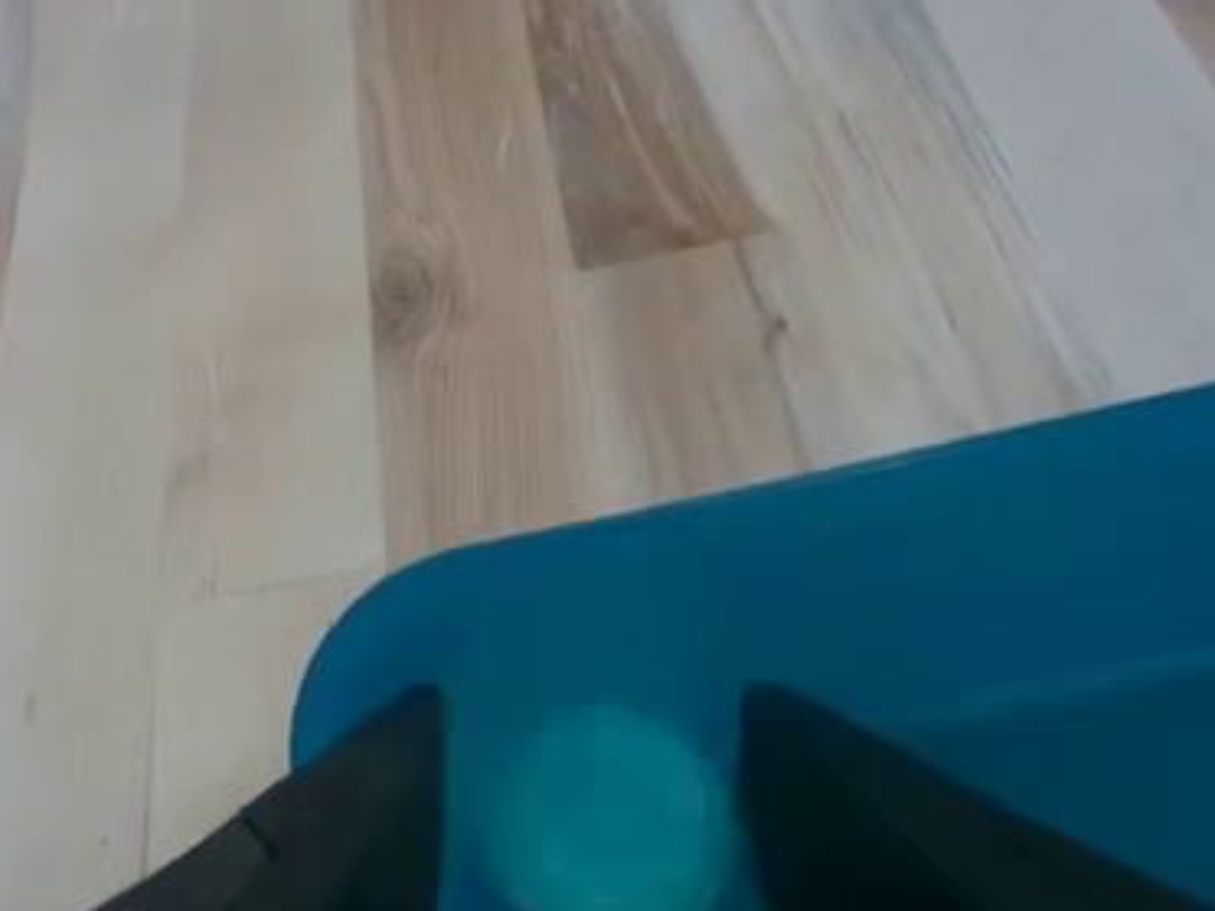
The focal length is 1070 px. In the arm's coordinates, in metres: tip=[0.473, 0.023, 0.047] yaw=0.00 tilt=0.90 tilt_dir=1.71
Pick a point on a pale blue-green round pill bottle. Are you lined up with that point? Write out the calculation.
Pale blue-green round pill bottle: pixel (609, 831)
Going straight down, the gripper lands at: (600, 723)
Gap right in the image ≈ 0.001 m
Gap up in the image ≈ -0.012 m
Image right, in the arm's axes = (cos(yaw), sin(yaw)) = (cos(0.00), sin(0.00)) = (1.000, 0.000)
Image up, in the arm's axes = (-sin(yaw), cos(yaw)) = (0.000, 1.000)
Move = gap right × image right + gap up × image up = 0.001 × (1.000, 0.000) + (-0.012) × (0.000, 1.000) = (0.001, -0.012) m
Target = tip + move = (0.473, 0.023) + (0.001, -0.012) = (0.474, 0.011) m
Distance to move = √(0.001² + (-0.012)²) = 0.012 m
Lined up (within 0.02 m)? 0.012 < 0.02, so yes
